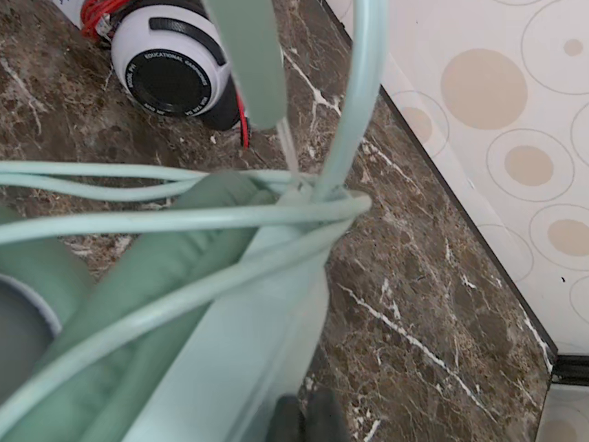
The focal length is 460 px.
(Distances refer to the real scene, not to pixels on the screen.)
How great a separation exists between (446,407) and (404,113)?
0.34 m

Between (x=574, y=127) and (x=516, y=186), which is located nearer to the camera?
(x=574, y=127)

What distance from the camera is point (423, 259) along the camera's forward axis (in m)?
0.57

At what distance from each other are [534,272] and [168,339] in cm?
69.8

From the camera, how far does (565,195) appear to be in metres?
0.57

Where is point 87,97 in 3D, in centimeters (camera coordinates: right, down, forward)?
(-17.1, -9.7, 37.9)

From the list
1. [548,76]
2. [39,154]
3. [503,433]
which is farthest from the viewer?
[503,433]

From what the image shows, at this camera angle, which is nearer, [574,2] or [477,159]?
[574,2]

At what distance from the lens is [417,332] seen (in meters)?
0.55

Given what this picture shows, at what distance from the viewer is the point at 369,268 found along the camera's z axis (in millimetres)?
519

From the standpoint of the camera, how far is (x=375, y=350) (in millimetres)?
504

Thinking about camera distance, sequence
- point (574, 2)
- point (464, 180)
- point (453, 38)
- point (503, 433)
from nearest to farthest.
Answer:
point (574, 2)
point (453, 38)
point (503, 433)
point (464, 180)

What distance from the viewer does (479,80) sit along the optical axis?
54.5cm

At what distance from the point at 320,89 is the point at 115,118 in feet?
0.77

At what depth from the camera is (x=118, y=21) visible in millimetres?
341

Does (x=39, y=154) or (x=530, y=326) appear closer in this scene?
(x=39, y=154)

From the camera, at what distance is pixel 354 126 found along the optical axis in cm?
10.0

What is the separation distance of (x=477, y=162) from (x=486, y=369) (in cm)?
24.6

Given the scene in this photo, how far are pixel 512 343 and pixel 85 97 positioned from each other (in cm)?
58.9

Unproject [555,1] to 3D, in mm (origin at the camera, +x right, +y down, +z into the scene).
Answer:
(269, -211, 443)

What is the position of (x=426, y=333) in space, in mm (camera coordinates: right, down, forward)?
(153, 117, 551)

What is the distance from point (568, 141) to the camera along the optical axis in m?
0.53

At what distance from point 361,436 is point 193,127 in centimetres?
32.0
